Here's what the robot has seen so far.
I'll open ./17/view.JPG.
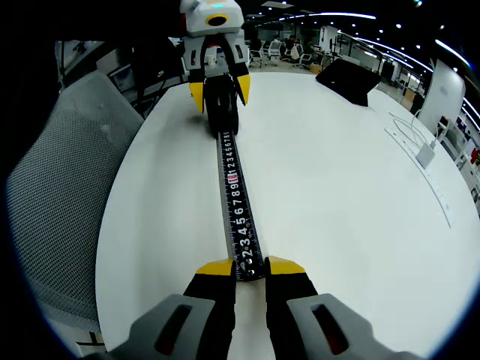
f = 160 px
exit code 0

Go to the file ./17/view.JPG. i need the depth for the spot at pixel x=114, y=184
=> 185 millimetres.
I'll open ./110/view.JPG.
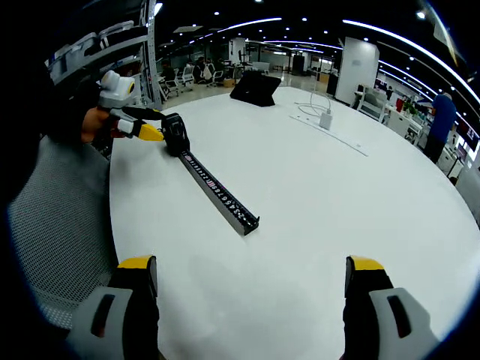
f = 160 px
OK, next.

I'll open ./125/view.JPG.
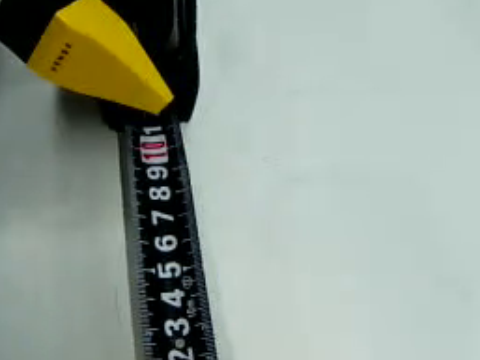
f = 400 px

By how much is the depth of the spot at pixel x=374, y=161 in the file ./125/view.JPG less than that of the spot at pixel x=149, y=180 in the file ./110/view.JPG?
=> 97 millimetres.
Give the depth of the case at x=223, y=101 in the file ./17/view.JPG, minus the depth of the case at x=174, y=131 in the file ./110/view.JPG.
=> -106 millimetres.
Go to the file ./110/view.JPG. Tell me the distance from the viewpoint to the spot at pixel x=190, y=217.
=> 217 millimetres.
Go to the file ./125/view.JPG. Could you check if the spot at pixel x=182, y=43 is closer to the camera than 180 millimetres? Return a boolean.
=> True
